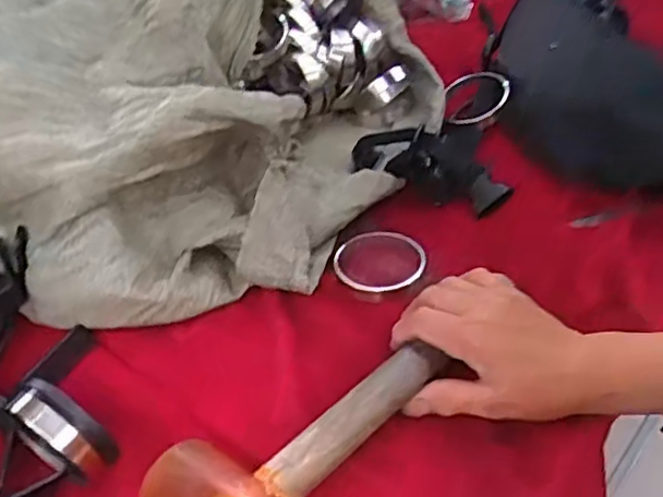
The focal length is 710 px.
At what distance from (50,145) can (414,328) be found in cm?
29.0

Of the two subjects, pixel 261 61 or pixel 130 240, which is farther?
pixel 261 61

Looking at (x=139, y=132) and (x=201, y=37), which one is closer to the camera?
(x=139, y=132)

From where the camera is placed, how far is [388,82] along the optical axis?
70.0 centimetres

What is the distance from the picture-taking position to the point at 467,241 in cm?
59.5

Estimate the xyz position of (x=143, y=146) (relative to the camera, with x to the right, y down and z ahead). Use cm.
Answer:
(-13.0, -7.1, 50.3)

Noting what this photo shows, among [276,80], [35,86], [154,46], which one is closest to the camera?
[35,86]

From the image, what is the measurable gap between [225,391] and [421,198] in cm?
24.0

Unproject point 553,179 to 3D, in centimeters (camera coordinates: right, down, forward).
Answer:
(20.7, -6.5, 65.2)

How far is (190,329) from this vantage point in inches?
20.85

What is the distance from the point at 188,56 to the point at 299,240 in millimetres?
194

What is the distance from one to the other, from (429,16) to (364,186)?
1.308 feet

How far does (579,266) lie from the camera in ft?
1.842

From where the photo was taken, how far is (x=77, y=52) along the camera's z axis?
2.144 ft

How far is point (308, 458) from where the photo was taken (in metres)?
0.412

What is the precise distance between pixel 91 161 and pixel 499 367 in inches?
12.05

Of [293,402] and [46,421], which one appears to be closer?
[46,421]

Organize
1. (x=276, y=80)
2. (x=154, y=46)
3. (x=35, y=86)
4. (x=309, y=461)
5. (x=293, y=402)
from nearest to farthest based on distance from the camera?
(x=309, y=461) → (x=293, y=402) → (x=35, y=86) → (x=154, y=46) → (x=276, y=80)

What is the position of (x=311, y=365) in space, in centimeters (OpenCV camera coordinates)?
(-1.4, 8.4, 50.8)

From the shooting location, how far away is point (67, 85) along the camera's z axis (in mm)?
571

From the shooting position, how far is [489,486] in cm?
42.7

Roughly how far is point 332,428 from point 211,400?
0.374 ft

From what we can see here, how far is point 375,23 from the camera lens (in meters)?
0.704
